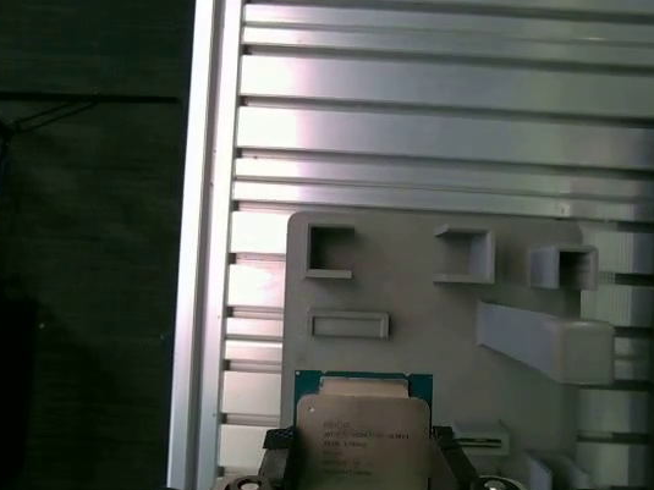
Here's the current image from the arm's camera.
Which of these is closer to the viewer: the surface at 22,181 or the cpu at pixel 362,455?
cpu at pixel 362,455
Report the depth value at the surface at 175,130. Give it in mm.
1226
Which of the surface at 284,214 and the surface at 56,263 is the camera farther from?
surface at 56,263
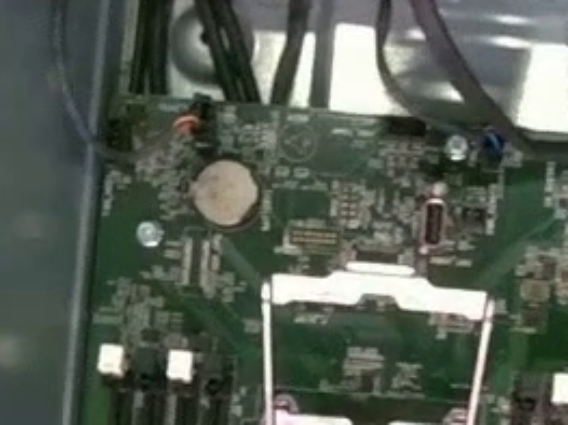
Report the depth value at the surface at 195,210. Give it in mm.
279
